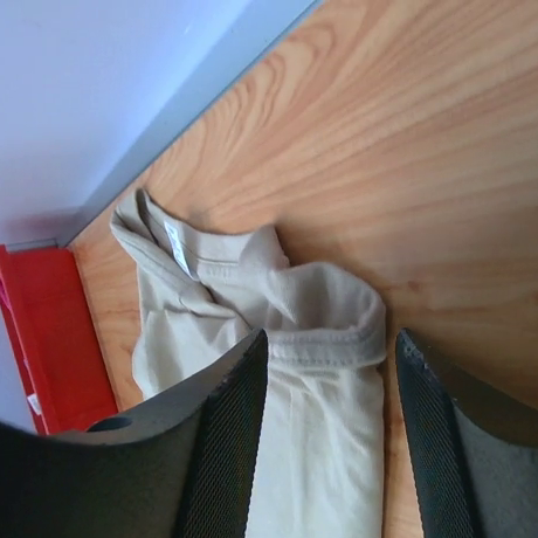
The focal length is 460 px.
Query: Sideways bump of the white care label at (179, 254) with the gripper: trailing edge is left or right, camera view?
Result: Right.
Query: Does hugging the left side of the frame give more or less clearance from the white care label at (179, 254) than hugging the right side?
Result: Less.
